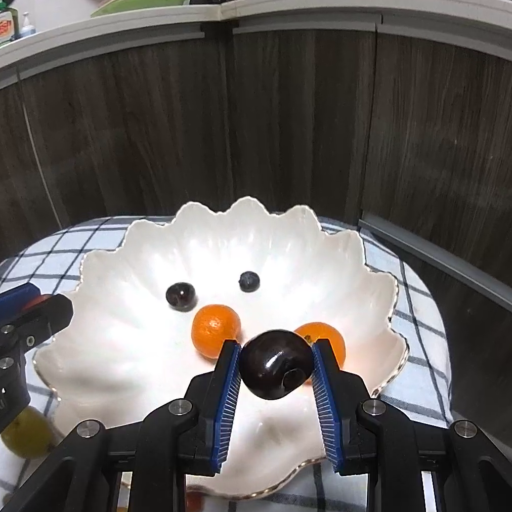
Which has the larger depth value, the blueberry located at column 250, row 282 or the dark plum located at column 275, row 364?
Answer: blueberry
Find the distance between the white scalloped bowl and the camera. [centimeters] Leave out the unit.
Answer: 24.7
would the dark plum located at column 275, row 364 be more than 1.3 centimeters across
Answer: Yes.
